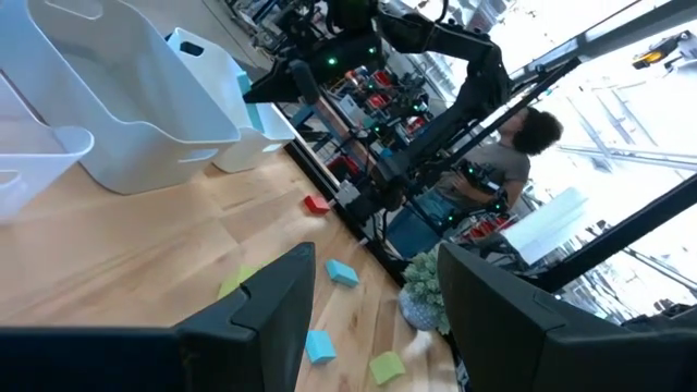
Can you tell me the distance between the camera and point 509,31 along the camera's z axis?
12.722 ft

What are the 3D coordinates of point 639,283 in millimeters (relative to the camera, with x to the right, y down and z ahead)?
(3185, 928, 3844)

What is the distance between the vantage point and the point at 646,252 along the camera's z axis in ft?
12.635

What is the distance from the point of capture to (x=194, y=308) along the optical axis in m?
0.298

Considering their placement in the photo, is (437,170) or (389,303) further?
(437,170)

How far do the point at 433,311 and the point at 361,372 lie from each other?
0.242 meters

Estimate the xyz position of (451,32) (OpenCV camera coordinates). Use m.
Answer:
(0.154, -0.256, 0.537)

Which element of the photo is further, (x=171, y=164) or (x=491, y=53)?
(x=491, y=53)

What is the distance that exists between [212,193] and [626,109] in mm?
4943

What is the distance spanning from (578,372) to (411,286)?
2.044 ft

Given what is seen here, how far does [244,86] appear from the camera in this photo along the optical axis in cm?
58.6

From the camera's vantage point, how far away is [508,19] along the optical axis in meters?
3.830

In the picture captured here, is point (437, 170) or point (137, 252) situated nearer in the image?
point (137, 252)

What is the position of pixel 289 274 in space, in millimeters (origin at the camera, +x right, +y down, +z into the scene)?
(-14, 17, 80)

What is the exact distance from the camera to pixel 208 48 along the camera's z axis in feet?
1.856

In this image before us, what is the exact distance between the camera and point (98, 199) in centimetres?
29.2

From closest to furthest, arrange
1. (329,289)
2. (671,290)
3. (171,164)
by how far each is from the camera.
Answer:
(171,164) → (329,289) → (671,290)

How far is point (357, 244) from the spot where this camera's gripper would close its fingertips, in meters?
0.639

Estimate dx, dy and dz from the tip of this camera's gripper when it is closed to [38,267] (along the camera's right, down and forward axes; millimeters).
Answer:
(-209, 24, 112)

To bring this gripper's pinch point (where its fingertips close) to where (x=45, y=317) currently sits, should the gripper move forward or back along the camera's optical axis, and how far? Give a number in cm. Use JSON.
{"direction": "forward", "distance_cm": 9.8}

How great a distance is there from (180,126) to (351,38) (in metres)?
0.250

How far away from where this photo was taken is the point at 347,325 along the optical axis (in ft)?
1.596

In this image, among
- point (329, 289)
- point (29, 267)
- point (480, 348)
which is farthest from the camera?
point (329, 289)

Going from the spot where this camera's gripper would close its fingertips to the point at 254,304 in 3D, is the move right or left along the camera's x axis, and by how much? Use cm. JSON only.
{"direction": "left", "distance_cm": 2.8}

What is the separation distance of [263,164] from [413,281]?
34.7cm

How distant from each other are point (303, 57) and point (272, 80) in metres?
0.059

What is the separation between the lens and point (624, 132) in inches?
157.55
